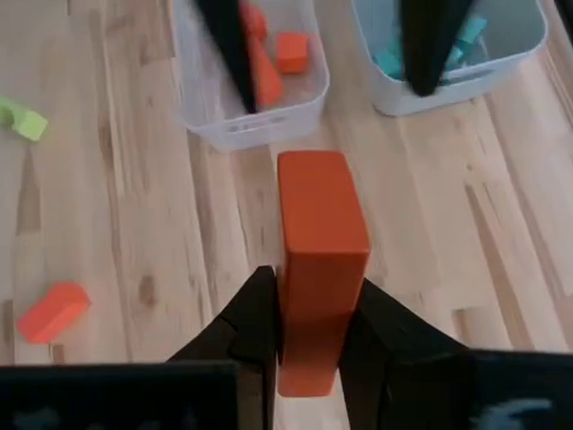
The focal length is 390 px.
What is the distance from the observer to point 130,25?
1.518 ft

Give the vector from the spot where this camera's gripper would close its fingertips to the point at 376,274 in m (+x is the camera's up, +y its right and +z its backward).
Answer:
(-0.038, 0.082, -0.268)

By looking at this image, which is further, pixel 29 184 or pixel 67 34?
pixel 67 34

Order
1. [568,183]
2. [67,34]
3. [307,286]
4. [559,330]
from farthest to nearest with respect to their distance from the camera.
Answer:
[67,34], [568,183], [559,330], [307,286]

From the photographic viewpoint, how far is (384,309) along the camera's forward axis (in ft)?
0.26

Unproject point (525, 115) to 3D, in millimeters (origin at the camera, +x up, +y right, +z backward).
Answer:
(99, 237, -395)

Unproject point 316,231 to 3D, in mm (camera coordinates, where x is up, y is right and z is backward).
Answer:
(-3, 5, -68)

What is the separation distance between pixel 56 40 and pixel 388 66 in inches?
15.98

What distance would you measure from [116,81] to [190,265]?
0.24m

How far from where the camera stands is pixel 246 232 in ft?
1.31

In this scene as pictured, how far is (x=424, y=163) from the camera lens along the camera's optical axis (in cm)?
39.5

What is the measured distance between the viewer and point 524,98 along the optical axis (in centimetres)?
39.8

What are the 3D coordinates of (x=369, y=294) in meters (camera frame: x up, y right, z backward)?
(-0.017, 0.018, -0.086)

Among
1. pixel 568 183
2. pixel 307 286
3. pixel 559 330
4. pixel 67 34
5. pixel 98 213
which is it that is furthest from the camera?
pixel 67 34

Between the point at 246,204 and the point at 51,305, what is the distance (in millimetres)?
219

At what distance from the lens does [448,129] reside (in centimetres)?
40.0

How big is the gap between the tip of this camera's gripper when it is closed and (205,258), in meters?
0.30

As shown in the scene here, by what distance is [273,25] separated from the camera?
1.452 ft

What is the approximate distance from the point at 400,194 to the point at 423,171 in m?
0.03

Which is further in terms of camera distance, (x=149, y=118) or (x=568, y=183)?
(x=149, y=118)

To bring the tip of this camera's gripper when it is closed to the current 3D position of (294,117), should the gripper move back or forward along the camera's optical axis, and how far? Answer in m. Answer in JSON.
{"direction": "forward", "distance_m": 0.245}

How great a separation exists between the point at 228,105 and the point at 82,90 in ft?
0.60

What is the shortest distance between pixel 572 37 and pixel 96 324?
1.865 feet

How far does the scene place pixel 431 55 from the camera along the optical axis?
0.09 metres

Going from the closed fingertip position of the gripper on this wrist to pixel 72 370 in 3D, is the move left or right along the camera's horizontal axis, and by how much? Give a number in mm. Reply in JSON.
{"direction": "left", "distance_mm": 24}

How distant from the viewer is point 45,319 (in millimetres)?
368
